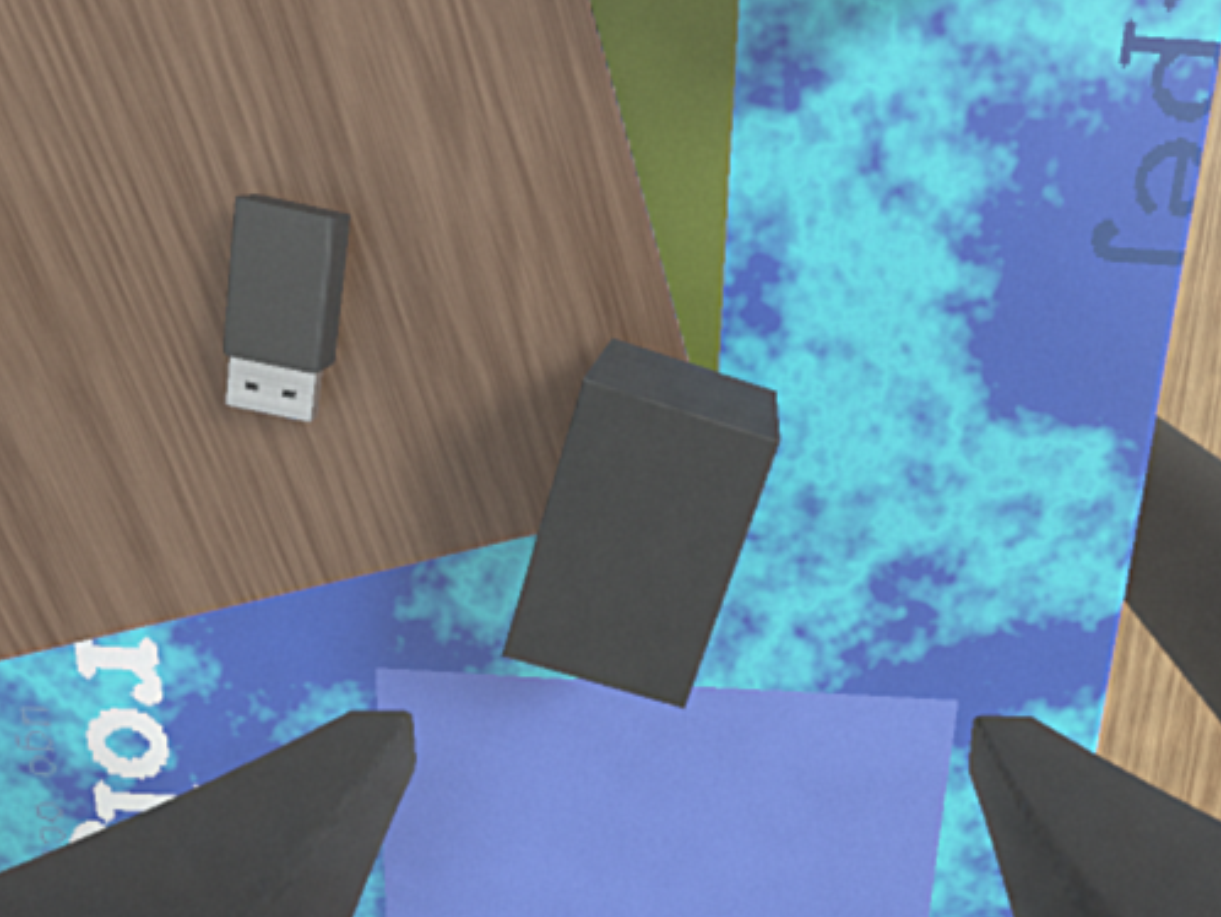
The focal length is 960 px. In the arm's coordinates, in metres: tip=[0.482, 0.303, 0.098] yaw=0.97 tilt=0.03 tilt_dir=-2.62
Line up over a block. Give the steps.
Block: at (643, 523)
Going straight down, the gripper lands at: (711, 577)
Gap right in the picture ≈ -0.010 m
Gap up in the picture ≈ 0.008 m
Picture right, in the arm's axes = (cos(yaw), sin(yaw)) = (cos(0.97), sin(0.97)) = (0.565, 0.825)
Picture up, in the arm's axes = (-sin(yaw), cos(yaw)) = (-0.825, 0.565)
Move = gap right * picture right + gap up * picture up = -0.010 * (0.565, 0.825) + 0.008 * (-0.825, 0.565) = (-0.012, -0.004) m
Target = tip + move = (0.482, 0.303) + (-0.012, -0.004) = (0.470, 0.299) m
Length of the move = sqrt((-0.012)^2 + (-0.004)^2) = 0.013 m
Lined up to begin with (within 0.02 m)? 0.013 < 0.02, so yes
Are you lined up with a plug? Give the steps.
Plug: at (283, 302)
Going straight down, the gripper lands at: (711, 577)
Gap right in the picture ≈ -0.071 m
Gap up in the picture ≈ 0.036 m
Picture right, in the arm's axes = (cos(yaw), sin(yaw)) = (cos(0.97), sin(0.97)) = (0.565, 0.825)
Picture up, in the arm's axes = (-sin(yaw), cos(yaw)) = (-0.825, 0.565)
Move = gap right * picture right + gap up * picture up = -0.071 * (0.565, 0.825) + 0.036 * (-0.825, 0.565) = (-0.070, -0.038) m
Target = tip + move = (0.482, 0.303) + (-0.070, -0.038) = (0.412, 0.265) m
Length of the move = sqrt((-0.070)^2 + (-0.038)^2) = 0.080 m
Lined up (within 0.02 m)? 0.080 >= 0.02, so no
